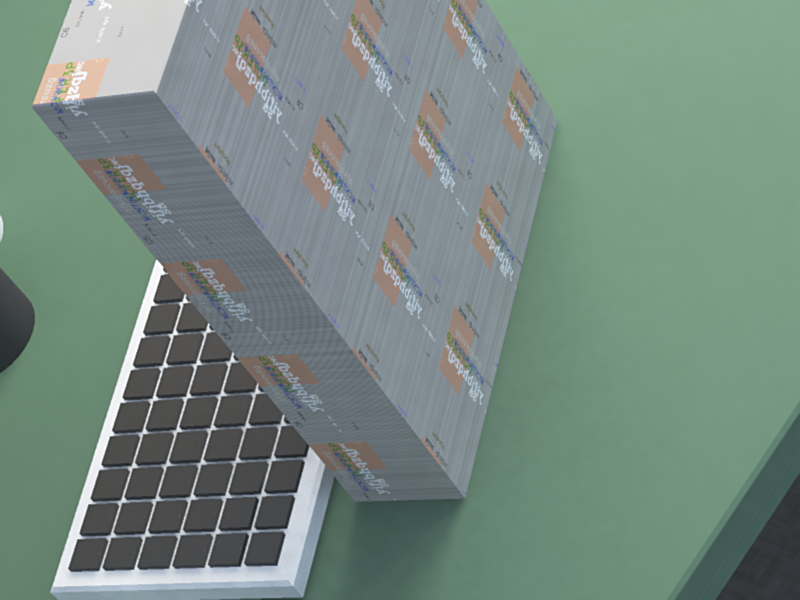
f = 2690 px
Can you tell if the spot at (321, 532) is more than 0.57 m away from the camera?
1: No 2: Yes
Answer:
2
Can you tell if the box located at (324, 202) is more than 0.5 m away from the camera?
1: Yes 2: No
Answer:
1
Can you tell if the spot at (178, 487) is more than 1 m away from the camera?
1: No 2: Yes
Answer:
2
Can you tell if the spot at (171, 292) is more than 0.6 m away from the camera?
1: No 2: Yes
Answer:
2
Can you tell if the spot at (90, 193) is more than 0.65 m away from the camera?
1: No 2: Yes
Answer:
2
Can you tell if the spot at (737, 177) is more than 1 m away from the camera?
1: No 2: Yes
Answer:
2
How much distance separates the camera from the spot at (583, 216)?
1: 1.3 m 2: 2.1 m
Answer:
1
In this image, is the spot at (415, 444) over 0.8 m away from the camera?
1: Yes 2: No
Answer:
1
